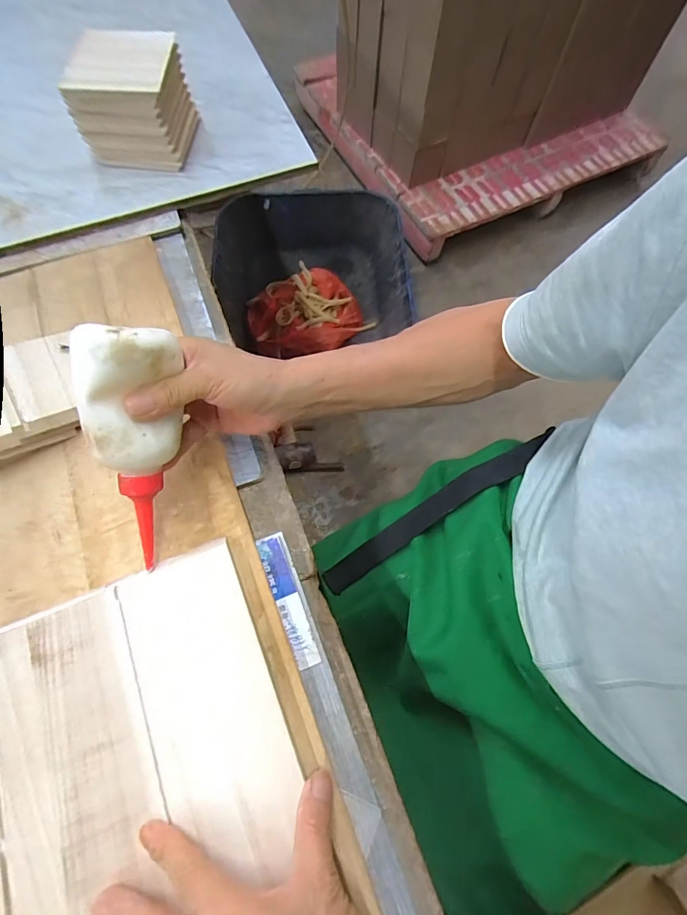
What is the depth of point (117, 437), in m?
0.262
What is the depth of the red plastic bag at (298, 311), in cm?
120.5
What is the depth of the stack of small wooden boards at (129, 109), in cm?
44.4
